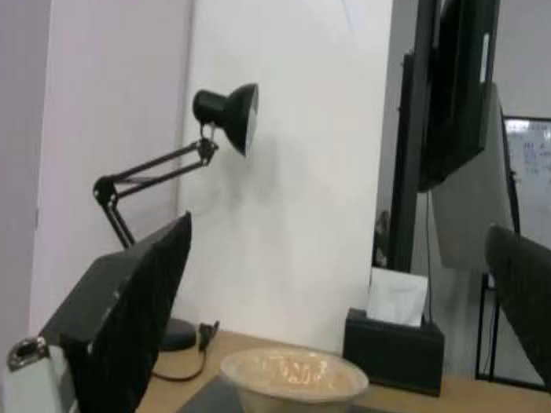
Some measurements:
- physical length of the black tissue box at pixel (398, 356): 20 centimeters
